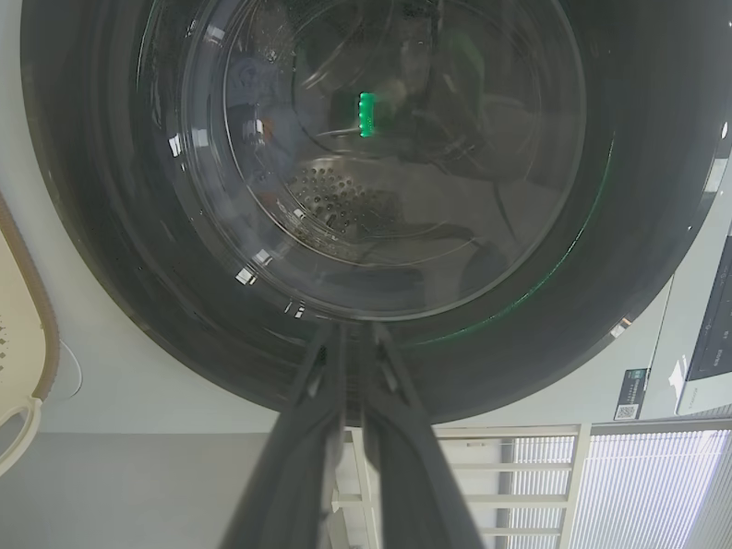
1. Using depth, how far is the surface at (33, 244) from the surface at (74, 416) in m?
0.222 meters.
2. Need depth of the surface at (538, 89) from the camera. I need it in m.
0.356 meters.
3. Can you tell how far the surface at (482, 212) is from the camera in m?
0.404 meters.
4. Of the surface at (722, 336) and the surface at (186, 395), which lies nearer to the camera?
The surface at (722, 336).
